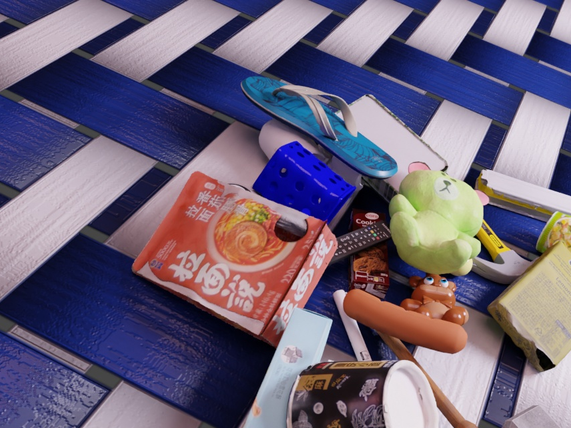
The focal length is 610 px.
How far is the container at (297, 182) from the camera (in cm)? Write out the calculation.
Opposite edges: (269, 160), (337, 214)
Physical size ≈ 12.5 cm
Size in the image = √((337 − 269)² + (214 − 160)²) = 87 px
Distance = focal length × physical size ÷ size in the image = 610 × 12.5 ÷ 87 = 87.6 cm
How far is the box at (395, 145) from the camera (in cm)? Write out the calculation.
Opposite edges: (360, 96), (444, 171)
Physical size ≈ 18.7 cm
Size in the image = √((444 − 360)² + (171 − 96)²) = 113 px
Distance = focal length × physical size ÷ size in the image = 610 × 18.7 ÷ 113 = 100.9 cm
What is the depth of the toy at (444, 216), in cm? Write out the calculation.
Opposite edges: (437, 170), (437, 274)
Physical size ≈ 15.1 cm
Size in the image = 274 − 170 = 104 px
Distance = focal length × physical size ÷ size in the image = 610 × 15.1 ÷ 104 = 88.6 cm
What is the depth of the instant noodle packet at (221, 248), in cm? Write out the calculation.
Opposite edges: (164, 217), (311, 295)
Physical size ≈ 21.4 cm
Size in the image = √((311 − 164)² + (295 − 217)²) = 166 px
Distance = focal length × physical size ÷ size in the image = 610 × 21.4 ÷ 166 = 78.6 cm
